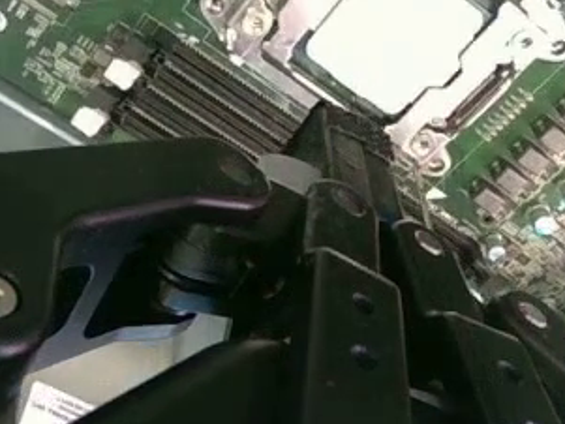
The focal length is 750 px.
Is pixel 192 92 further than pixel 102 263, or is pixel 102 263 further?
pixel 192 92

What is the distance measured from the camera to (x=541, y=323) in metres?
0.120

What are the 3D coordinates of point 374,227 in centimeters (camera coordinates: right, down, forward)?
(1.5, 0.3, 12.4)

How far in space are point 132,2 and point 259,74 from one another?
0.150 feet

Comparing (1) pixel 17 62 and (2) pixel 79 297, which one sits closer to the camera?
(2) pixel 79 297

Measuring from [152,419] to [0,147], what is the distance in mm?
175

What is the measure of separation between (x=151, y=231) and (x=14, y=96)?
0.162m

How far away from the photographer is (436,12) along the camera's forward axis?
0.730 feet

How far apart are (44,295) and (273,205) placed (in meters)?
0.053

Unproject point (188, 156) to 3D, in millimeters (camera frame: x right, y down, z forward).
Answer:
(-14, -8, 112)

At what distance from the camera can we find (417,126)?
0.246 m

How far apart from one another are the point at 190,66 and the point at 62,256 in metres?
0.159

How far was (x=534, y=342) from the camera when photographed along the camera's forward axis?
0.114m

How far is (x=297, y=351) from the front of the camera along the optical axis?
86mm

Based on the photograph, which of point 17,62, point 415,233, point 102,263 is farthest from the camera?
point 17,62

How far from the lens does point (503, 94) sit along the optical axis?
0.248m

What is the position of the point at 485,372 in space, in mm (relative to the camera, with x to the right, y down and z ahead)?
(25, 20, 94)

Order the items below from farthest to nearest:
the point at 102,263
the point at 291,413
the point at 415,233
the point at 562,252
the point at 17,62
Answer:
the point at 562,252, the point at 17,62, the point at 415,233, the point at 102,263, the point at 291,413

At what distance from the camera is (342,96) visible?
0.246 meters

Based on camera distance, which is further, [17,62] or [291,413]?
[17,62]

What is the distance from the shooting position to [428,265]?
0.401 feet

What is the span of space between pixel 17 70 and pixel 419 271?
175 mm

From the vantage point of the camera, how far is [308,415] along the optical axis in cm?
7.3
